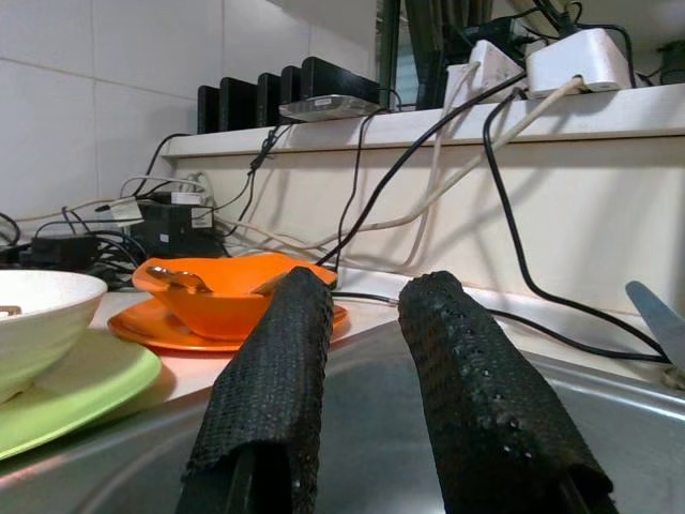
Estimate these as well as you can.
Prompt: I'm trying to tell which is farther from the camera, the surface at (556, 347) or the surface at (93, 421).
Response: surface at (556, 347)

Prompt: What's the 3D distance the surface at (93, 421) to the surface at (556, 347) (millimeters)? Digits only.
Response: 394

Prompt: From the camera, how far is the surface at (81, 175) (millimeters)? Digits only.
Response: 813

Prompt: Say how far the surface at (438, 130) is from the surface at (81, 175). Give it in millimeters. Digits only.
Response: 692

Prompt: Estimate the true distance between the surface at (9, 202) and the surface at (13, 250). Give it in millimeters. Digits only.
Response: 231

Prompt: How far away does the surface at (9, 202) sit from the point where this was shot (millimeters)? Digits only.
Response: 739

